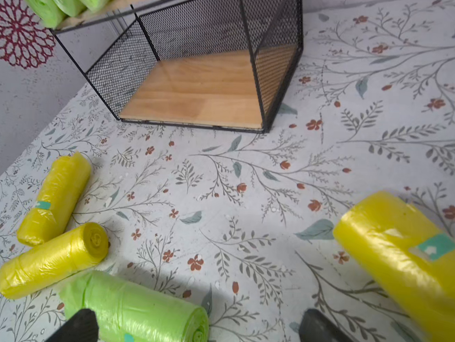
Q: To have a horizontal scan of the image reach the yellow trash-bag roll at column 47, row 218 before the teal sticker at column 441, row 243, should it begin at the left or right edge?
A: left
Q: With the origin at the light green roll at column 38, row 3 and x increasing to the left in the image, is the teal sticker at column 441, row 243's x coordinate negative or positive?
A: negative
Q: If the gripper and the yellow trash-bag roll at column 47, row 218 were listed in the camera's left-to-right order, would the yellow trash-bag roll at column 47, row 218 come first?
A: yes
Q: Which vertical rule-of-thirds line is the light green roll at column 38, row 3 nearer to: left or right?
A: left
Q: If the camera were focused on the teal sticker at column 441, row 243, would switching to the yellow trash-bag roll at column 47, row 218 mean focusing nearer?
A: no
